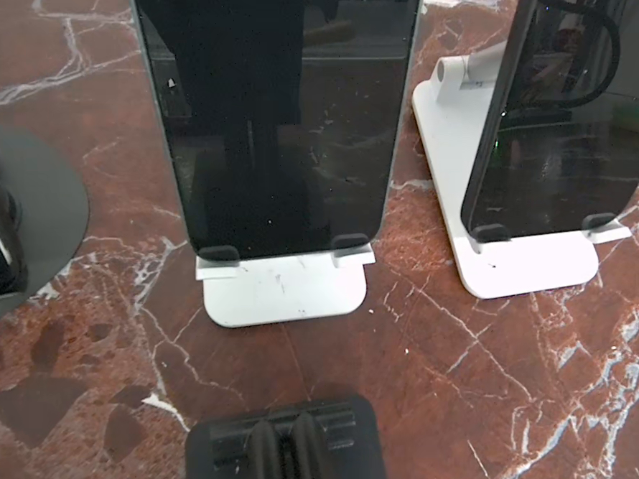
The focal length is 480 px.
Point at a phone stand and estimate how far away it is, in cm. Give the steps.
Location: (301, 286)
Edges: (204, 293), (365, 281)
Size in pixels = sqrt((365 - 204)^2 + (293 - 281)^2) = 161 px
True size: about 6.6 cm
Depth = focal length * true size / size in pixels = 480 * 6.6 / 161 = 19.7 cm
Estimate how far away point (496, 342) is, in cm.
21.0
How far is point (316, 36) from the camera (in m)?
0.125
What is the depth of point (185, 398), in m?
0.185
